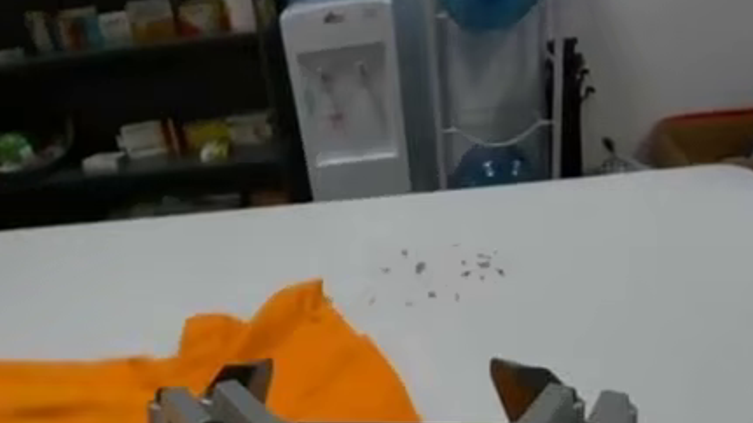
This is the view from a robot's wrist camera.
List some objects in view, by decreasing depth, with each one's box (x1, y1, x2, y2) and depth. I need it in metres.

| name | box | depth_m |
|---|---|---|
| small box | [117, 121, 169, 159] | 1.956 |
| small box | [227, 112, 273, 145] | 1.917 |
| small box | [24, 10, 56, 54] | 1.864 |
| small box | [58, 7, 103, 51] | 1.859 |
| small box | [98, 10, 133, 47] | 1.824 |

